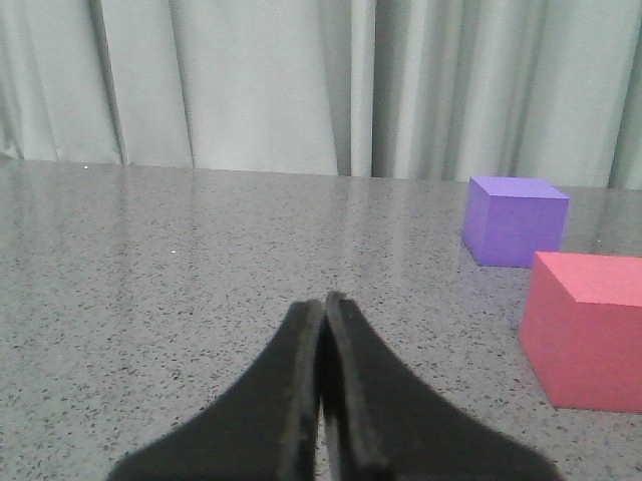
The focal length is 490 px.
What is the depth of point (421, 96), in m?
0.636
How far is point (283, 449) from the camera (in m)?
0.057
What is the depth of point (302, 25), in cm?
60.0
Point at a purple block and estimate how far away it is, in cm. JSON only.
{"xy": [513, 219], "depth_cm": 38.4}
